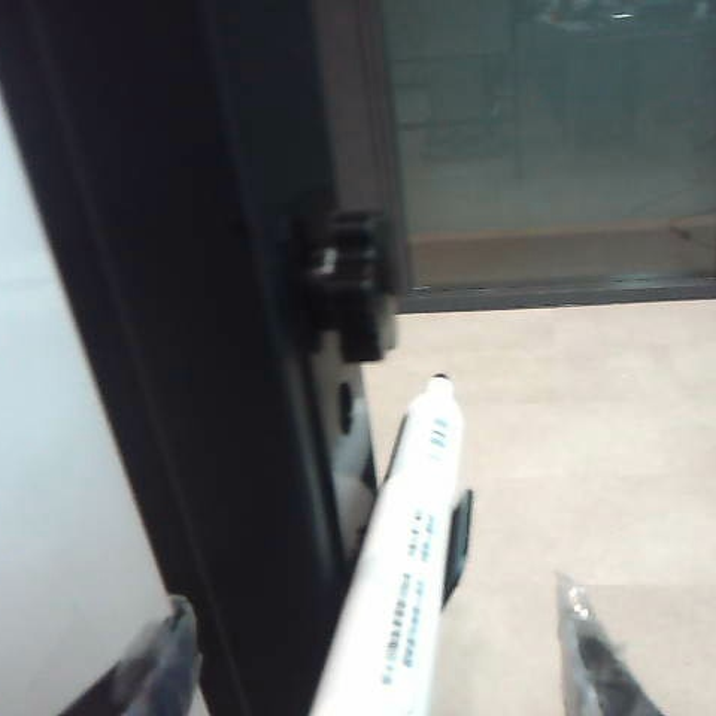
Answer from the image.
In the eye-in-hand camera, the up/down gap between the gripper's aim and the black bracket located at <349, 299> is 4.2 cm up.
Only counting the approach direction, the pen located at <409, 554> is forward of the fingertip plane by 1.6 cm.
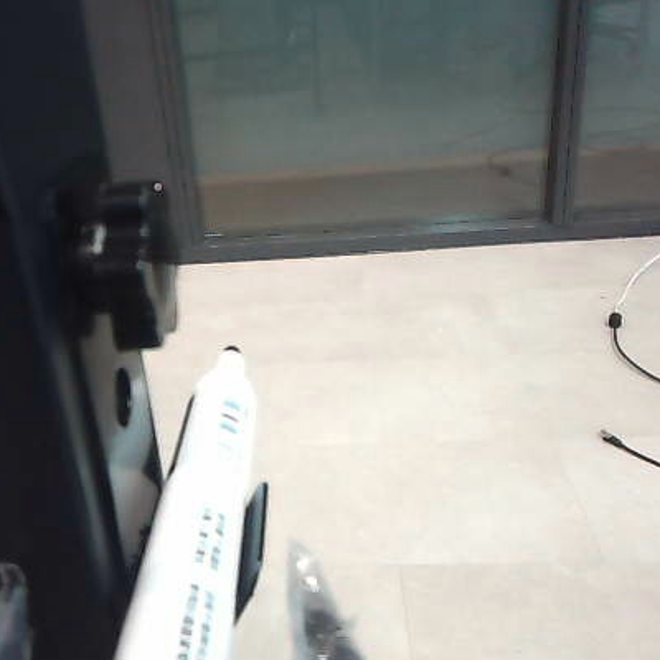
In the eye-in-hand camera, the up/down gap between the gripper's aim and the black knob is 4.3 cm up.
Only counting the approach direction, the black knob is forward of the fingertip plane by 1.7 cm.
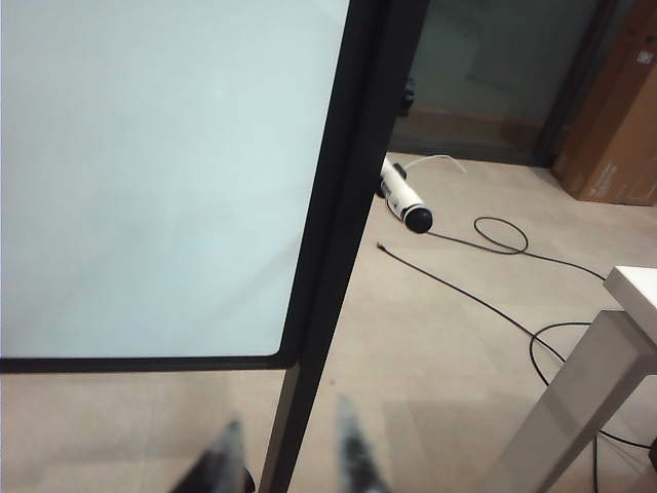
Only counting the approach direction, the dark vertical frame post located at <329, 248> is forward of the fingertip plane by 19.6 cm.
